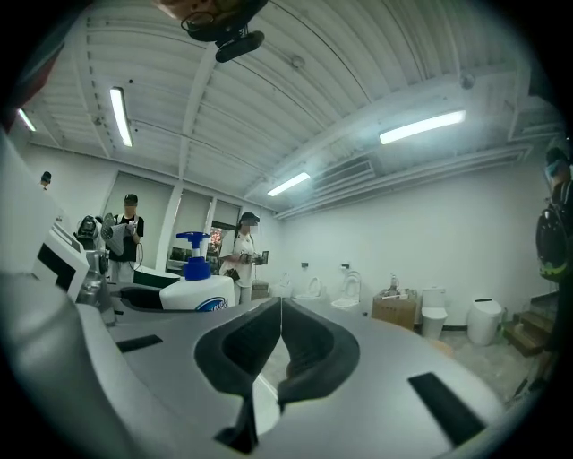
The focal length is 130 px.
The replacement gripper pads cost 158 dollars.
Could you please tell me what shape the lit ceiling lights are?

The lit ceiling lights are long, thin rectangles.

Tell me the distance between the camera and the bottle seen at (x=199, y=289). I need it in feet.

0.4

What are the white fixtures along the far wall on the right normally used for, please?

Using as toilets

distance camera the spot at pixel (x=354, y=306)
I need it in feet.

6.2

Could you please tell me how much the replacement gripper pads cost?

The replacement gripper pads cost 158 dollars.

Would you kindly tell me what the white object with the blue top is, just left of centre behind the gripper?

It is a pump bottle.

